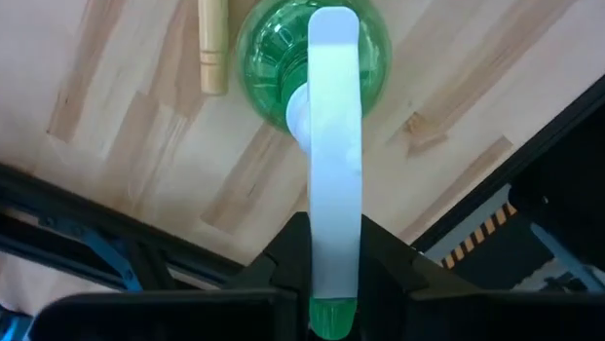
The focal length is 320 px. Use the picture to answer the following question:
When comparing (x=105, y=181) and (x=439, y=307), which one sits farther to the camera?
(x=105, y=181)

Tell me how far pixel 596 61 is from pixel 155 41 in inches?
12.14

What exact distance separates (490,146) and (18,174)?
378mm

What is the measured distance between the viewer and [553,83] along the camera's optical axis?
0.763 ft

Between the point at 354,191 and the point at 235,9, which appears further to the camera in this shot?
the point at 235,9

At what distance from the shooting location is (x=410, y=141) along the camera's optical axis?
0.829ft

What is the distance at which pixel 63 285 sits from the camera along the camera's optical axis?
11.96 inches

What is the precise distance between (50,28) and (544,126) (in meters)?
0.361

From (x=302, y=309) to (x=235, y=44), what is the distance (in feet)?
0.614

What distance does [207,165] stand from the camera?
255mm

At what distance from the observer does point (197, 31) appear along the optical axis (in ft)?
0.665

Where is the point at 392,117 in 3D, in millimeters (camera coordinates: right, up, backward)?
(69, 41, -241)

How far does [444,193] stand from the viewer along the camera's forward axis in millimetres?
281

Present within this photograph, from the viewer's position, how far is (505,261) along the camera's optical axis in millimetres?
1332

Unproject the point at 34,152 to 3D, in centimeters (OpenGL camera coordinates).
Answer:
(-20.7, 1.4, -24.1)

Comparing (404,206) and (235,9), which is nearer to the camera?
(235,9)

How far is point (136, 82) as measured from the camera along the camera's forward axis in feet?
0.714
